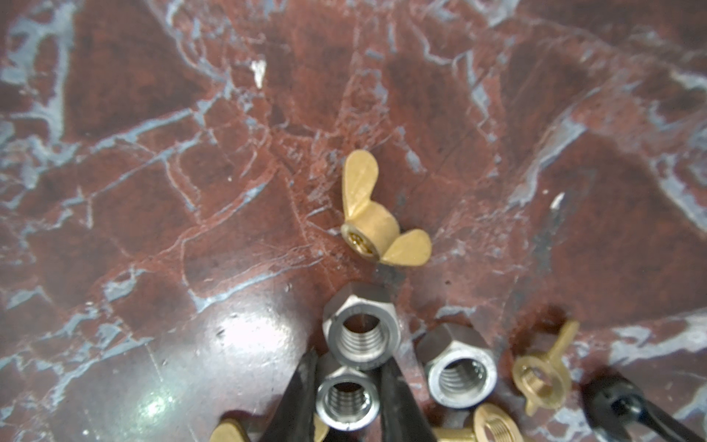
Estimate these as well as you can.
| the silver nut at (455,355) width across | 23 millimeters |
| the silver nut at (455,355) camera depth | 83 millimeters |
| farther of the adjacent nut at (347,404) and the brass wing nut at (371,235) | the adjacent nut |
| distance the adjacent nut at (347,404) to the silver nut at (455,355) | 42 millimeters |
